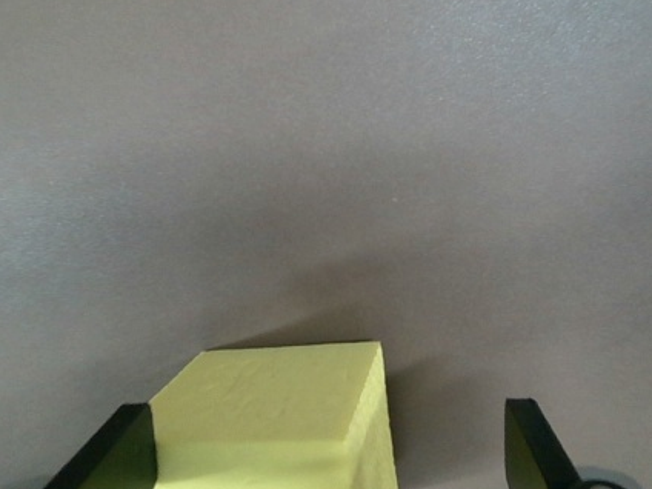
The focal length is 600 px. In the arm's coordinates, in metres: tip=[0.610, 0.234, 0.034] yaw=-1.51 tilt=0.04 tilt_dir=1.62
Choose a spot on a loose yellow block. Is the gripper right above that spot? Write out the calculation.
Loose yellow block: pixel (272, 454)
Where the gripper would land: (330, 411)
Error right in the image ≈ -0.011 m
Error up in the image ≈ 0.002 m
Image right, in the arm's axes = (cos(yaw), sin(yaw)) = (cos(-1.51), sin(-1.51)) = (0.061, -0.998)
Image up, in the arm's axes = (-sin(yaw), cos(yaw)) = (0.998, 0.061)
Move = error right × image right + error up × image up = -0.011 × (0.061, -0.998) + 0.002 × (0.998, 0.061) = (0.001, 0.011) m
New position = tip + move = (0.610, 0.234) + (0.001, 0.011) = (0.611, 0.245) m
Distance to move = √(0.001² + 0.011²) = 0.011 m
Lined up (within 0.02 m)? 0.011 < 0.02, so yes
